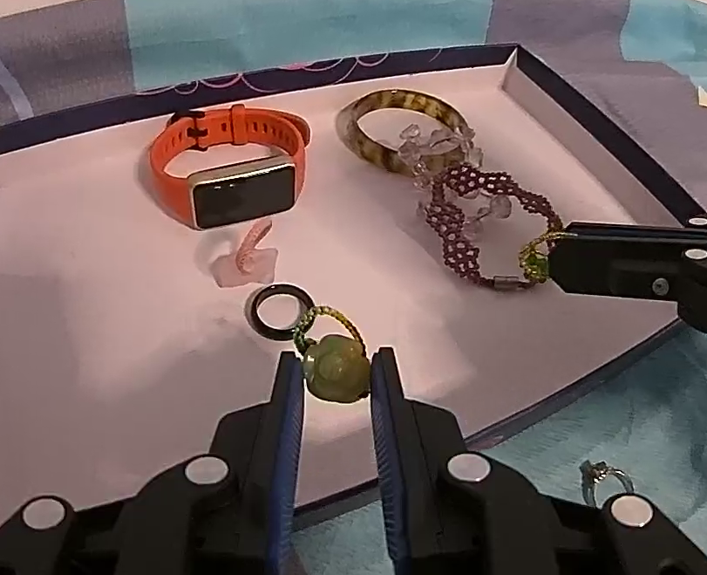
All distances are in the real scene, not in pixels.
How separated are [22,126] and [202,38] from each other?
12.8cm

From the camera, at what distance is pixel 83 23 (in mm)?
244

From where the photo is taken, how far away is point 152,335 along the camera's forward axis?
0.571 ft

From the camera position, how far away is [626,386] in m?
0.18

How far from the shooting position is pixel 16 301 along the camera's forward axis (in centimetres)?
17.2

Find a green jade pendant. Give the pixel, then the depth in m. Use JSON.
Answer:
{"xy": [335, 364], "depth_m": 0.125}

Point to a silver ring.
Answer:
(603,480)

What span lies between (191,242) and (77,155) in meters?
0.07

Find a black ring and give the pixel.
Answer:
(281, 311)

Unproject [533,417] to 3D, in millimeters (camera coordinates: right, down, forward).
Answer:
(55, 41, 156)

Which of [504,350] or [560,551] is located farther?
[504,350]

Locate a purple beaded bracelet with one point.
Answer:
(481, 218)

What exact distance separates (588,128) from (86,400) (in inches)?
10.45

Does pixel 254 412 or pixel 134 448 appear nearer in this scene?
pixel 254 412

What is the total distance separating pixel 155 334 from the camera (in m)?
0.17

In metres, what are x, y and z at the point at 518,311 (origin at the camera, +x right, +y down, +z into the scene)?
(0.064, 0.010, 0.201)

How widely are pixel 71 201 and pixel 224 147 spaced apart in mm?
76

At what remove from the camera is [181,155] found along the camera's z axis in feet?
0.77

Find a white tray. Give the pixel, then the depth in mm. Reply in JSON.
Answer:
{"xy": [84, 331], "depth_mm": 170}

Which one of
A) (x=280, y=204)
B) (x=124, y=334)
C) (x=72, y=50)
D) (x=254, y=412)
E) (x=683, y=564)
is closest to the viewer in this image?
(x=683, y=564)

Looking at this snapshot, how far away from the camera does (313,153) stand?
244 millimetres

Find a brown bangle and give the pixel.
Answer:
(398, 131)

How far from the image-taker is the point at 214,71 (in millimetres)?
296
